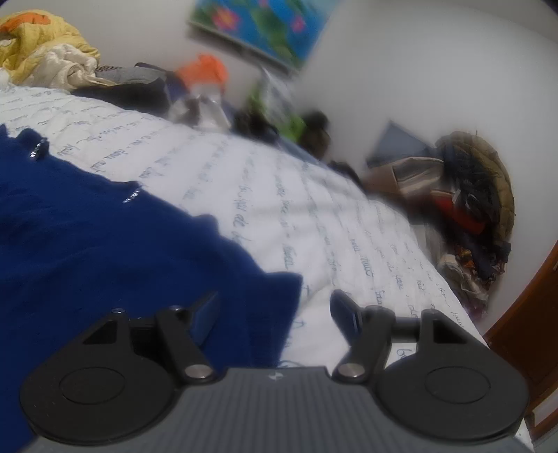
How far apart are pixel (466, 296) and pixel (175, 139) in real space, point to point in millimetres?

The segment joining pixel (466, 296) and pixel (175, 139) has a length of 1672 mm.

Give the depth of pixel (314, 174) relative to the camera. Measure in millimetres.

The depth of pixel (314, 174) is 639 mm.

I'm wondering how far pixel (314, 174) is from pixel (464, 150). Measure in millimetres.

The segment joining pixel (464, 150) and pixel (314, 174) has a length of 1390 mm.

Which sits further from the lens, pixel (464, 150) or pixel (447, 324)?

Given pixel (447, 324) and pixel (464, 150), the farther one from the lens is pixel (464, 150).

